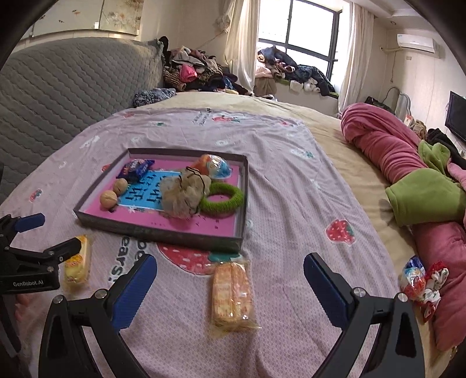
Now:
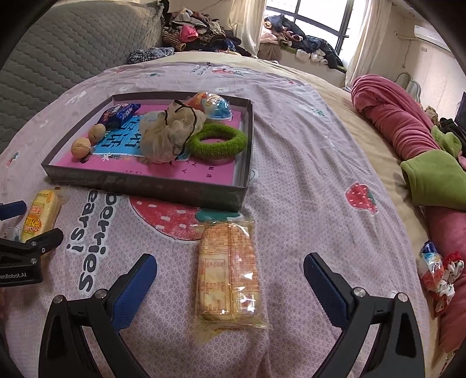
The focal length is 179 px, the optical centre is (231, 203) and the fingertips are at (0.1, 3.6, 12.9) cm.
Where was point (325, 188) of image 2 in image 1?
[307, 229]
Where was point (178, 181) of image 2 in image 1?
[194, 234]
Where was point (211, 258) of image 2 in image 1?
[220, 285]
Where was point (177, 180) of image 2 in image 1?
[193, 233]
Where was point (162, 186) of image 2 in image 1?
[181, 236]
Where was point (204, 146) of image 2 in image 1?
[211, 204]
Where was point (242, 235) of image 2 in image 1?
[240, 270]
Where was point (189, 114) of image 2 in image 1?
[198, 180]
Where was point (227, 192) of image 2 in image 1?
[230, 241]
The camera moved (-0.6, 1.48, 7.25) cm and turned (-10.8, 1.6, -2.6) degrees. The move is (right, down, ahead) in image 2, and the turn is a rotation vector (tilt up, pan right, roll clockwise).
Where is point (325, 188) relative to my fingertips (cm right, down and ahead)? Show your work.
Same point in image 1: (307, 229)
Lens distortion: too large to triangulate
Estimated depth: about 21.0 cm
Right of the camera: about 12.3 cm
Down from the camera: about -1.9 cm
Offset = (right, down, depth) - fingertips = (12.3, -1.9, 21.0) - (0.1, 3.6, 12.9) = (12.2, -5.5, 8.1) cm
Between the fingers? no
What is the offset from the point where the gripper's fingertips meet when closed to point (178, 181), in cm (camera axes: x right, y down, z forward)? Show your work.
Same point in image 1: (194, 234)
Lens distortion: too large to triangulate
Estimated depth: about 15.4 cm
Right of the camera: about -4.7 cm
Down from the camera: about -2.0 cm
Offset = (right, down, depth) - fingertips = (-4.7, -2.0, 15.4) - (0.1, 3.6, 12.9) = (-4.8, -5.6, 2.5) cm
Between the fingers? no
